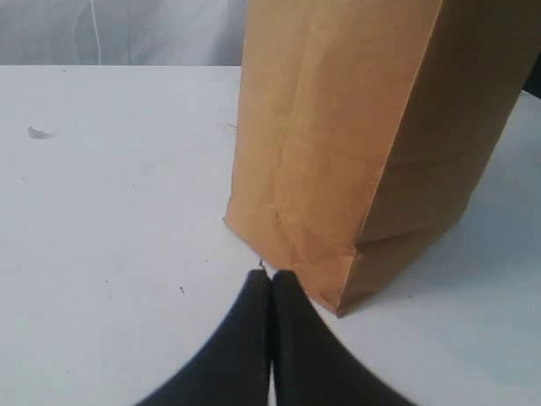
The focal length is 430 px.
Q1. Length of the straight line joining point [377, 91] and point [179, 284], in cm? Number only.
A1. 19.8

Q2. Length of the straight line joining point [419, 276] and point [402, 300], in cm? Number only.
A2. 3.8

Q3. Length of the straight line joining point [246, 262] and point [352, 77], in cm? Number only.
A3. 17.9

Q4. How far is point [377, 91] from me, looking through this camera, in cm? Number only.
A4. 23.0

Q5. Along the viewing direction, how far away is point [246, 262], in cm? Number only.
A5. 35.4

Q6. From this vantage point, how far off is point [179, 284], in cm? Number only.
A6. 32.5

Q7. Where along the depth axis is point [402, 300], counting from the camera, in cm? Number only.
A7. 34.8

